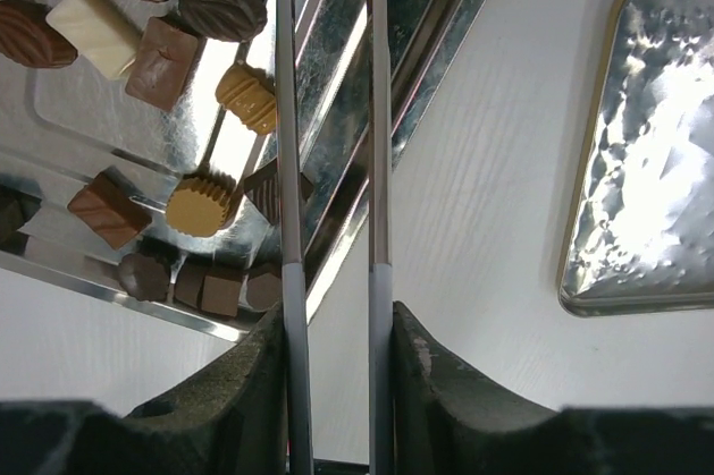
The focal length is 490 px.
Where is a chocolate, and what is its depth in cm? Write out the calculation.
Location: (220, 9)
Opposite edges: (180, 0), (266, 21)
Size in pixels = √((266 − 180)² + (21 − 0)²) = 89 px
True size ≈ 3.5 cm
Distance = focal length × true size ÷ size in pixels = 490 × 3.5 ÷ 89 = 19.3 cm
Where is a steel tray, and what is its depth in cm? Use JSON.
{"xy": [36, 128], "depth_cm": 23.7}
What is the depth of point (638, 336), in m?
0.31
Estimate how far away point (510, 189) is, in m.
0.26
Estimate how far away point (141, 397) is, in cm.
33.8
